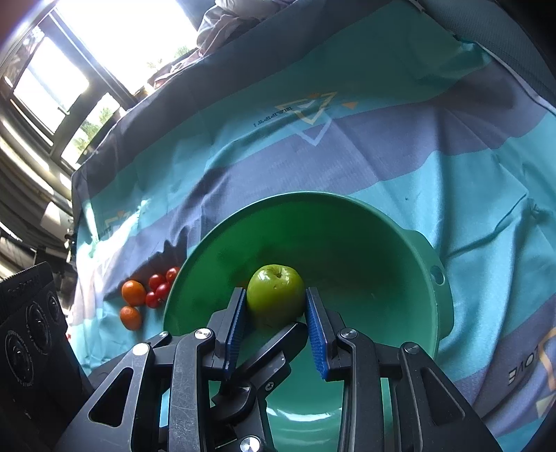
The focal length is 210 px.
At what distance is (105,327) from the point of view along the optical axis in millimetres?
288

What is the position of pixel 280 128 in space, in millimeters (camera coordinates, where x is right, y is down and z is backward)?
(6, -200, -353)

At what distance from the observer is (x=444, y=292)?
0.09 m

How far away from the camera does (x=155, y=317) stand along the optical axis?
27.7 centimetres

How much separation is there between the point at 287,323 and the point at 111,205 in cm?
66.8

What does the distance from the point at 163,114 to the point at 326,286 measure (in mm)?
560

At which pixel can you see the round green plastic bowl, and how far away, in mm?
[403, 333], 127 mm

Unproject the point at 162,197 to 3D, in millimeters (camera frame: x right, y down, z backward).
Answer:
(-259, -92, -429)

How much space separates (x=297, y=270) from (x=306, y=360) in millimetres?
89

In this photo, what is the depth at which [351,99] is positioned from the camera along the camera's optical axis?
13.18 inches

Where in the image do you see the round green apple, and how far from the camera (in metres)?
(276,293), 0.105 metres

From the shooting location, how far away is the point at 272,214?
0.19 meters

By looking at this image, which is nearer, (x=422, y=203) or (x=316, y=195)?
(x=316, y=195)

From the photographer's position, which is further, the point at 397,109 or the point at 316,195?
the point at 397,109

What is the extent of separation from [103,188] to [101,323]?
43.9 centimetres

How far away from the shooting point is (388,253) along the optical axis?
5.22 inches

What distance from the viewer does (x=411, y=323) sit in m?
0.12

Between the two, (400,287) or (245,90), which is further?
(245,90)

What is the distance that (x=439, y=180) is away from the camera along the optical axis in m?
0.18
